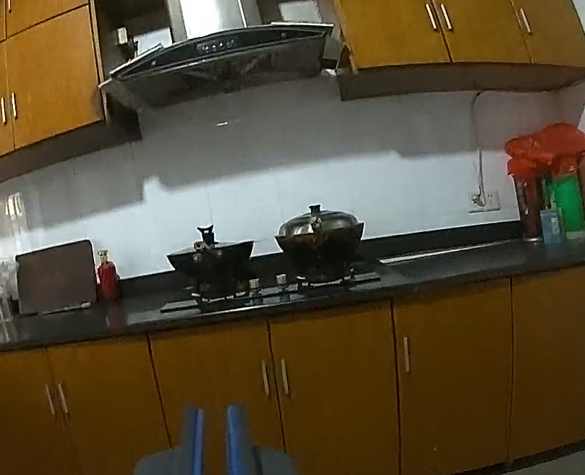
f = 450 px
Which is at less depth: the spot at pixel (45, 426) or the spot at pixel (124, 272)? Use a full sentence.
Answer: The spot at pixel (45, 426) and the spot at pixel (124, 272) differ in depth, and the closer of them is the spot at pixel (45, 426).
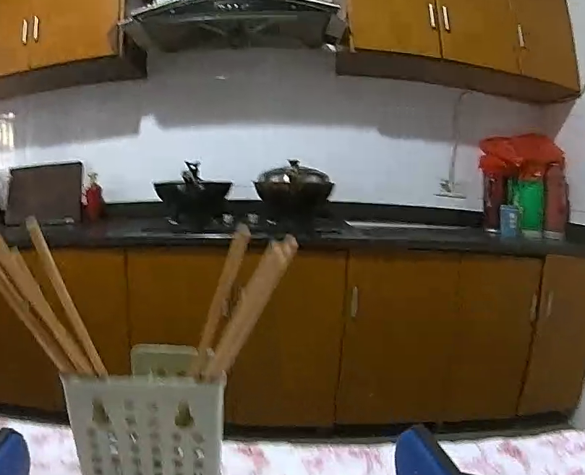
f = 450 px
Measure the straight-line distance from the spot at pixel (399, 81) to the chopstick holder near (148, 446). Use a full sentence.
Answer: Measured in 3D, the distance from the spot at pixel (399, 81) to the chopstick holder near (148, 446) is 2.0 m.
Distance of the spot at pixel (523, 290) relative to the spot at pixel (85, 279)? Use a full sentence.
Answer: As the crow flies, the spot at pixel (85, 279) to the spot at pixel (523, 290) is 1.6 m.
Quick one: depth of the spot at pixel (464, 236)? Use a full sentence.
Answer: The distance from the camera to the spot at pixel (464, 236) is 1.6 m.
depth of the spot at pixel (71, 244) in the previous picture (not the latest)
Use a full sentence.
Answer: The spot at pixel (71, 244) in the previous picture (not the latest) sits 1.8 m from the camera.
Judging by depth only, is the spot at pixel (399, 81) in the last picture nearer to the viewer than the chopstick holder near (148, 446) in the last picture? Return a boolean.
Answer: False
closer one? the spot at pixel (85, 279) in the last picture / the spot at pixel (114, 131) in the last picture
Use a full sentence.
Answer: From the camera's viewpoint, the closer of the spot at pixel (85, 279) in the last picture and the spot at pixel (114, 131) in the last picture is the spot at pixel (85, 279) in the last picture.
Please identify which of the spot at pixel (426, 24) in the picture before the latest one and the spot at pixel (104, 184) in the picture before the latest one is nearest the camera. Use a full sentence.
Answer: In the depth comparison of the spot at pixel (426, 24) in the picture before the latest one and the spot at pixel (104, 184) in the picture before the latest one, the closer one is the spot at pixel (426, 24) in the picture before the latest one.
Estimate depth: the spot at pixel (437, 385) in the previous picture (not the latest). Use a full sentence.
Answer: The camera is separated from the spot at pixel (437, 385) in the previous picture (not the latest) by 1.3 m.
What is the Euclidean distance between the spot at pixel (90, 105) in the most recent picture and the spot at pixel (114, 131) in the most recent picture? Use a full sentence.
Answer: Taking depth into account, the spot at pixel (90, 105) in the most recent picture and the spot at pixel (114, 131) in the most recent picture are 0.2 m apart.
